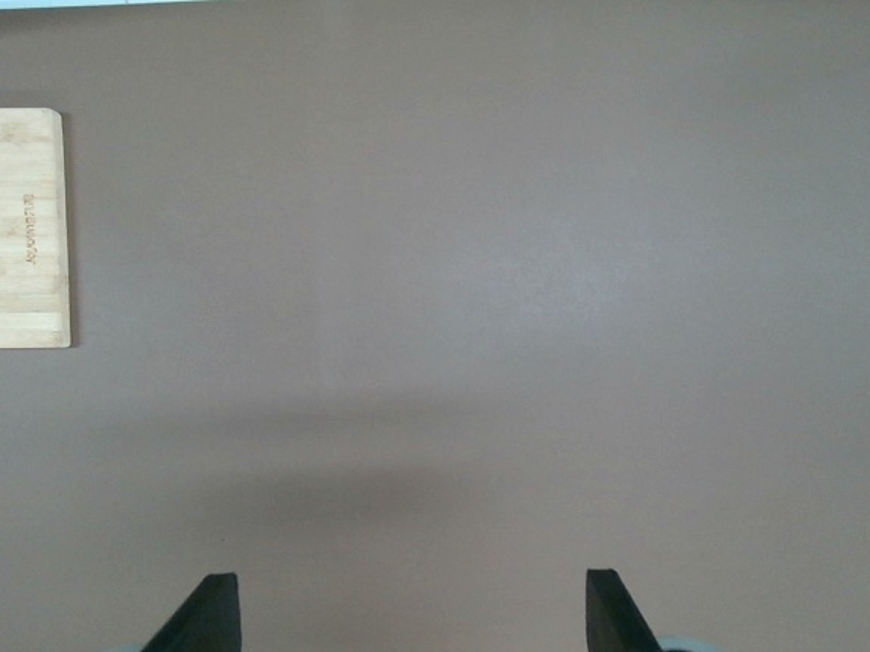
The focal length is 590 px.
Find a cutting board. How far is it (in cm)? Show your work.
Position in the image: (14, 208)
Edge pixels: (15, 110), (15, 347)
Apparent span = 347 - 110 = 237 px
Physical span: about 23.7 cm
Distance from the camera = focal length * physical span / apparent span = 590 * 23.7 / 237 = 59.0 cm
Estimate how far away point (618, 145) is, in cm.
58.6
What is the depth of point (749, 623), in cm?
61.1
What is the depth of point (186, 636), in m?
0.12
